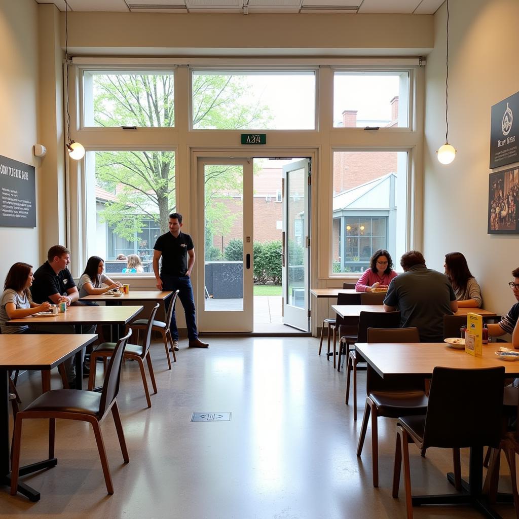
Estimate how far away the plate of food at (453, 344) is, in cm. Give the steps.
Endpoints: (444, 341), (465, 342)
True size ≈ 13.3 cm
Size in the image = √((465 - 444)² + (342 - 341)²) = 21 px
Focal length ≈ 450 px
Depth = focal length × true size / size in the image = 450 × 13.3 / 21 = 285.0 cm
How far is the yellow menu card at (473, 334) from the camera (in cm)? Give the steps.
Endpoints: (473, 313), (473, 355)
True size ≈ 25.2 cm
Size in the image = 355 - 313 = 42 px
Depth = focal length × true size / size in the image = 450 × 25.2 / 42 = 270.0 cm
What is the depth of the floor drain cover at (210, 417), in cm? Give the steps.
Endpoints: (191, 417), (231, 417)
True size ≈ 31.9 cm
Size in the image = 231 - 191 = 40 px
Depth = focal length × true size / size in the image = 450 × 31.9 / 40 = 358.9 cm
